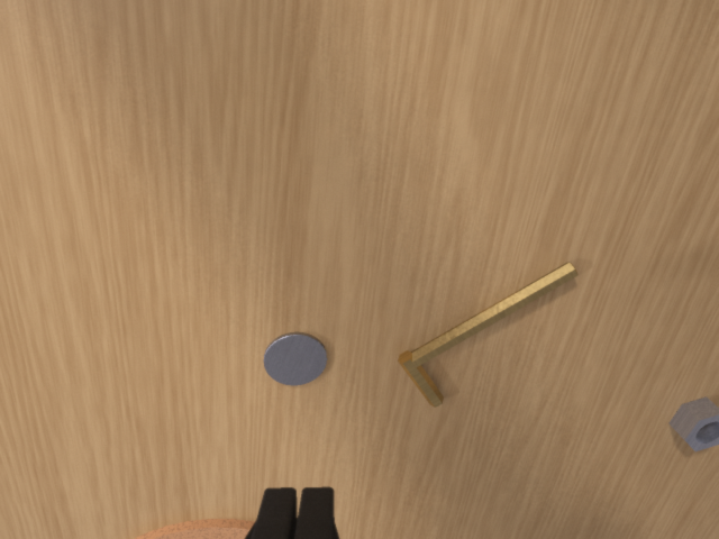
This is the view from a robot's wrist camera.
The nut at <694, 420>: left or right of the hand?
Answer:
right
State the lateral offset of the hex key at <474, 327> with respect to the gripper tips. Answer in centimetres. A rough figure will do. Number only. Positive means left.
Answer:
-5
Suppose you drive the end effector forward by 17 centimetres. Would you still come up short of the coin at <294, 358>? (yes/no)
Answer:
no
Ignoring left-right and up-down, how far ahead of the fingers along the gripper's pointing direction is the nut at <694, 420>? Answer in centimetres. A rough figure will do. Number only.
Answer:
11
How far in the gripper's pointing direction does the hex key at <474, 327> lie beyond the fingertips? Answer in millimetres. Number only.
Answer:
82
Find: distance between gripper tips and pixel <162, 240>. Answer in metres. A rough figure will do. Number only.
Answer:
0.09
